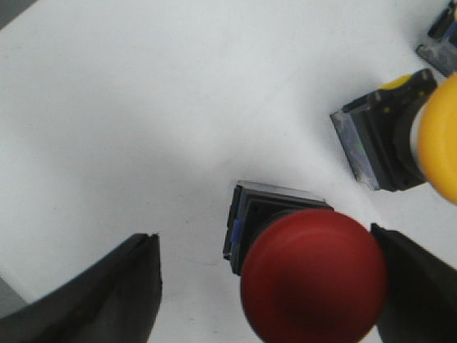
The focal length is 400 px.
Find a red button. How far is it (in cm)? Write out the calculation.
Location: (315, 273)
Edges: (241, 284), (386, 284)
Apparent size = 386 − 241 = 145 px
Physical size ≈ 3.7 cm
Distance = focal length × physical size / apparent size = 400 × 3.7 / 145 = 10.2 cm
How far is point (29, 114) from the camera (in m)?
0.157
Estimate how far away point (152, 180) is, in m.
0.166
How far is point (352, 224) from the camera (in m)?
0.103
